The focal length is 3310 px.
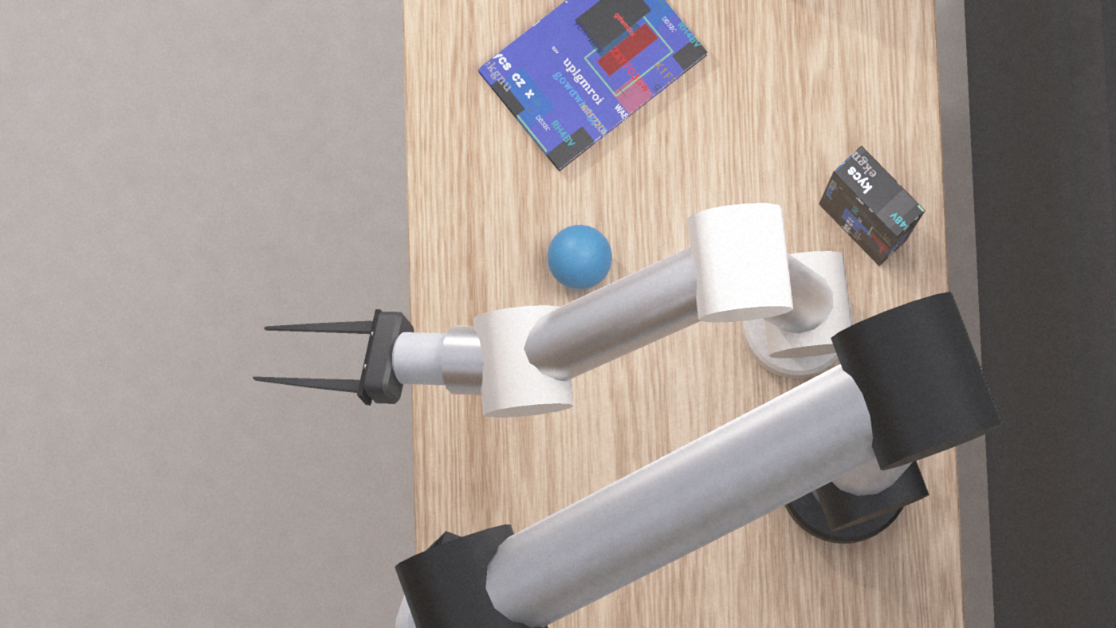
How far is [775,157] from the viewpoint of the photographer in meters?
3.433

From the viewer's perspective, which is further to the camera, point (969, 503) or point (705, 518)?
point (969, 503)

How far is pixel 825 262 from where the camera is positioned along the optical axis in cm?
324.1

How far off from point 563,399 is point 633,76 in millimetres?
486

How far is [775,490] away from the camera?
2.582 meters

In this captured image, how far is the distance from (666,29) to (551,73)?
128 millimetres

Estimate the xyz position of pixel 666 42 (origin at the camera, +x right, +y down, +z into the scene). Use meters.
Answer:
(0.113, -0.281, 3.435)

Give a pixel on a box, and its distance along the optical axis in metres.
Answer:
(870, 206), 3.246 metres

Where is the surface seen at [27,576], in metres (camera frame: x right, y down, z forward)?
(-0.667, 0.330, 4.168)

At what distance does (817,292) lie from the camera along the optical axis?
10.352 feet

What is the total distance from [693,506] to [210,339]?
171.1 cm

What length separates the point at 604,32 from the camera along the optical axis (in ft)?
11.274

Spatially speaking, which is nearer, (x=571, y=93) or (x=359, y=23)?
(x=571, y=93)

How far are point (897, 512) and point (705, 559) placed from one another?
7.89 inches

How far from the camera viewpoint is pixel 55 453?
13.750 ft

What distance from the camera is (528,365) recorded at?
3064 millimetres

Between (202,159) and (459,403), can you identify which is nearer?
(459,403)

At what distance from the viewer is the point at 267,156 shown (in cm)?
424.8
